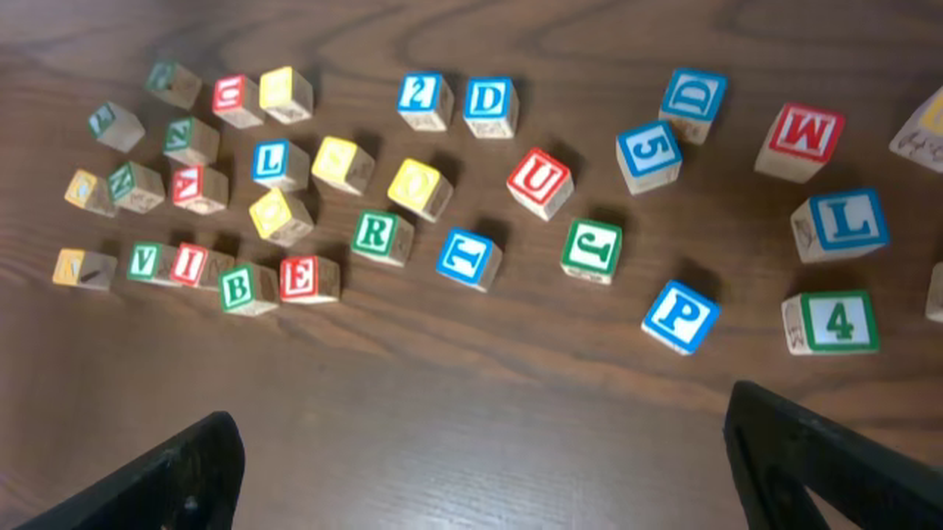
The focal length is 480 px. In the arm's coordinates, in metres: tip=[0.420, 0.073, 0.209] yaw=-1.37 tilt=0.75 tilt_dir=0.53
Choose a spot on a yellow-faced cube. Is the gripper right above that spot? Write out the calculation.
Yellow-faced cube: at (420, 189)
Where the gripper would land: (566, 410)
Gap right in the image ≈ -0.088 m
Gap up in the image ≈ 0.142 m
Image right, in the arm's axes = (cos(yaw), sin(yaw)) = (cos(-1.37), sin(-1.37)) = (0.199, -0.980)
Image up, in the arm's axes = (-sin(yaw), cos(yaw)) = (0.980, 0.199)
Move = gap right * image right + gap up * image up = -0.088 * (0.199, -0.980) + 0.142 * (0.980, 0.199) = (0.122, 0.114) m
New position = tip + move = (0.420, 0.073) + (0.122, 0.114) = (0.542, 0.187) m
Distance to move = sqrt(0.122^2 + 0.114^2) = 0.167 m
Lined up (within 0.02 m)? 0.167 >= 0.02, so no
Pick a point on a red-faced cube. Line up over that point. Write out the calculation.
Red-faced cube: at (541, 178)
Where the gripper would land: (566, 410)
Gap right in the image ≈ -0.006 m
Gap up in the image ≈ 0.139 m
Image right, in the arm's axes = (cos(yaw), sin(yaw)) = (cos(-1.37), sin(-1.37)) = (0.199, -0.980)
Image up, in the arm's axes = (-sin(yaw), cos(yaw)) = (0.980, 0.199)
Move = gap right * image right + gap up * image up = -0.006 * (0.199, -0.980) + 0.139 * (0.980, 0.199) = (0.135, 0.034) m
New position = tip + move = (0.420, 0.073) + (0.135, 0.034) = (0.555, 0.107) m
Distance to move = sqrt(0.135^2 + 0.034^2) = 0.139 m
Already lined up (within 0.02 m)? 0.139 >= 0.02, so no
